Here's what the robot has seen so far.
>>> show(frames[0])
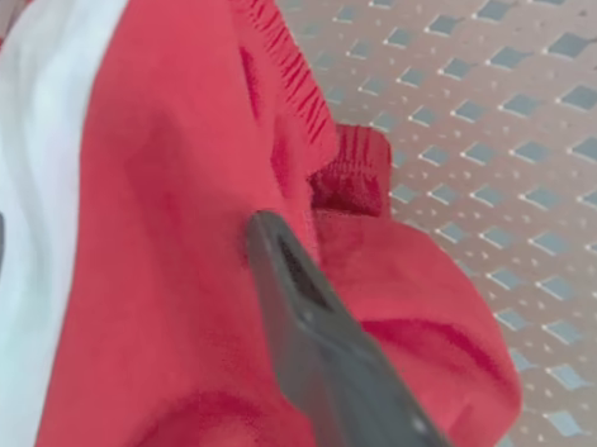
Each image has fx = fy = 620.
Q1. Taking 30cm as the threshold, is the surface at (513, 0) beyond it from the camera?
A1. No

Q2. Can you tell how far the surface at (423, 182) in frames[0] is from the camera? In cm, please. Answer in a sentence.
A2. It's roughly 20.4cm from the lens.

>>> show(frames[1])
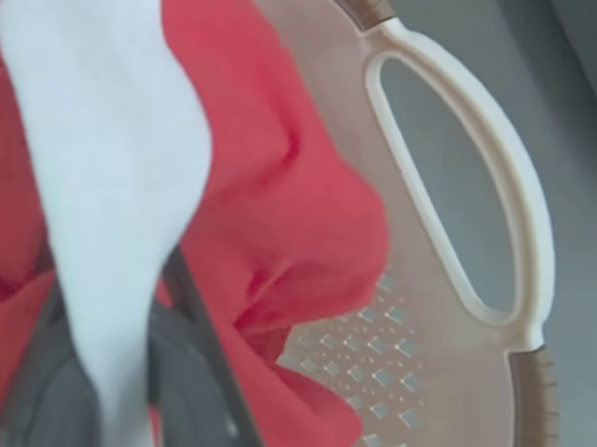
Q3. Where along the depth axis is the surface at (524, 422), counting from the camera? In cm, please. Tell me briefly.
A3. Around 22.5cm.

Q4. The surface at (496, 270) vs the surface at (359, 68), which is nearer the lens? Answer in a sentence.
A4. The surface at (359, 68) is the nearer one.

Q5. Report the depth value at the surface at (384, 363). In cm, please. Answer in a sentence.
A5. That's 26.3cm.

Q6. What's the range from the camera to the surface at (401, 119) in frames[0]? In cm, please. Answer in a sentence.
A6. It's about 20.0cm away.

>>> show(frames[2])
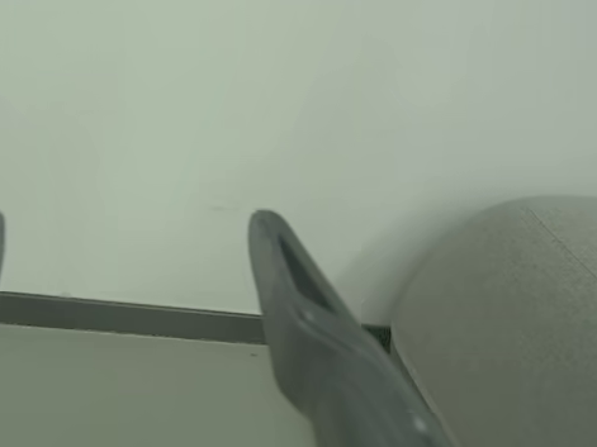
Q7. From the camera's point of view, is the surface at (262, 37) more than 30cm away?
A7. Yes

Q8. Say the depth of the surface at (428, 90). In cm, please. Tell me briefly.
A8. 68.9cm, roughly.

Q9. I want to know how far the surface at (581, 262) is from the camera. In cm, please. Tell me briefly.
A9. Roughly 64.5cm.

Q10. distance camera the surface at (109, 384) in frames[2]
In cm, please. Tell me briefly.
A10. 70.7cm, roughly.

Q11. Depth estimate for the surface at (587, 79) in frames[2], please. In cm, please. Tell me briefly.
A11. 73.9cm from the camera.

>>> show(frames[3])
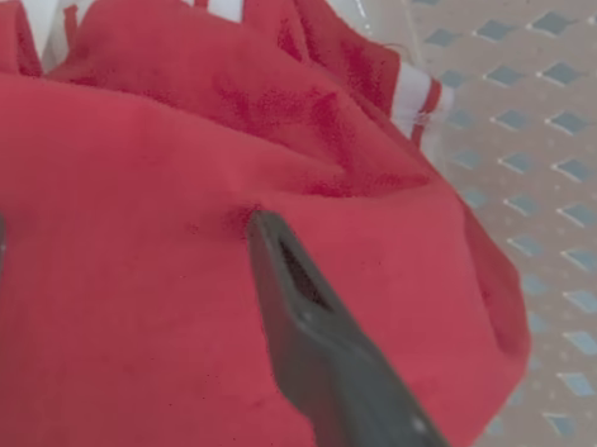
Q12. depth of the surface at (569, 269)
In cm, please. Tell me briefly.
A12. Depth: 18.4cm.

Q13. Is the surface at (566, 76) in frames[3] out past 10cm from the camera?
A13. Yes

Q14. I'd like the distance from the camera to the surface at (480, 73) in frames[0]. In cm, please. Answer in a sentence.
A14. I'd say 17.8cm.

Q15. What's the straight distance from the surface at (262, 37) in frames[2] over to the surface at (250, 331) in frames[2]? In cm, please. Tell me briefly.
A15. approx 40.5cm

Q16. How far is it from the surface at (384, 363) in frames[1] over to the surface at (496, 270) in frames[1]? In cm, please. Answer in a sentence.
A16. I get 20.2cm.

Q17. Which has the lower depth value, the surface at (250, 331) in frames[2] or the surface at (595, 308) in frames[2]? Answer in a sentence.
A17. The closer one is the surface at (595, 308) in frames[2].

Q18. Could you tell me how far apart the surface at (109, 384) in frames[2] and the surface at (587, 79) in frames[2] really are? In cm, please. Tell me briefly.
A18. Looks like 62.0cm.

